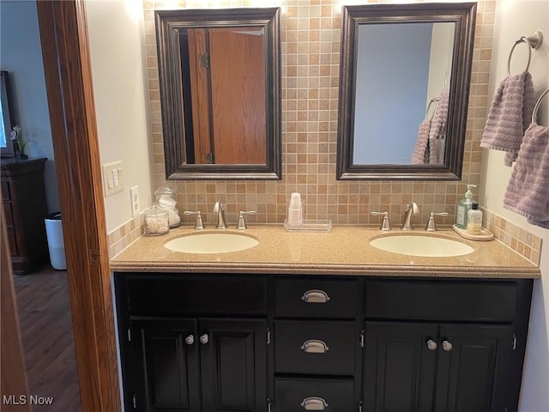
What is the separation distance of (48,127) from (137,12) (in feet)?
7.30

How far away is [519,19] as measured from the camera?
5.06 feet

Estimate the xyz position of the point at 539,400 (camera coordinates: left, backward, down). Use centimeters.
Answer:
(-95, -141, 70)

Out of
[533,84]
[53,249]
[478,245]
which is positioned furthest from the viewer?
[53,249]

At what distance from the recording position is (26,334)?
98.0 inches

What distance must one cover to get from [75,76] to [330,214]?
49.8 inches

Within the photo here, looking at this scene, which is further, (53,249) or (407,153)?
(53,249)

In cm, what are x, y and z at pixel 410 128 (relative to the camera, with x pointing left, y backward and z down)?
(-64, -186, -37)

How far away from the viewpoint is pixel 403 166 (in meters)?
1.91

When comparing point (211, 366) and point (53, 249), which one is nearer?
point (211, 366)

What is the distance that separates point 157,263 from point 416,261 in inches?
39.2

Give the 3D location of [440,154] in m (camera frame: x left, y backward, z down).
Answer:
(-0.79, -1.89, -0.24)

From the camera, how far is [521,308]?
4.84 ft

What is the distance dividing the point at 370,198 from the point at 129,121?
1.19 meters

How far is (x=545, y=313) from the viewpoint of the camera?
1394mm

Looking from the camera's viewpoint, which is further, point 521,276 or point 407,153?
point 407,153

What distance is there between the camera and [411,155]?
1.89 m

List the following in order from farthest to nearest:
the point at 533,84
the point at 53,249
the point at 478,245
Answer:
the point at 53,249
the point at 478,245
the point at 533,84

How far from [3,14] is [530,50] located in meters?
3.84

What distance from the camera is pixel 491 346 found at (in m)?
1.51

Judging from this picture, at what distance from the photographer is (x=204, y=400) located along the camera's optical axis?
164 centimetres

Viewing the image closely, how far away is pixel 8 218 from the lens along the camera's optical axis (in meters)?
3.23

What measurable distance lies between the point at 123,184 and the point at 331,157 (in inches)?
38.4
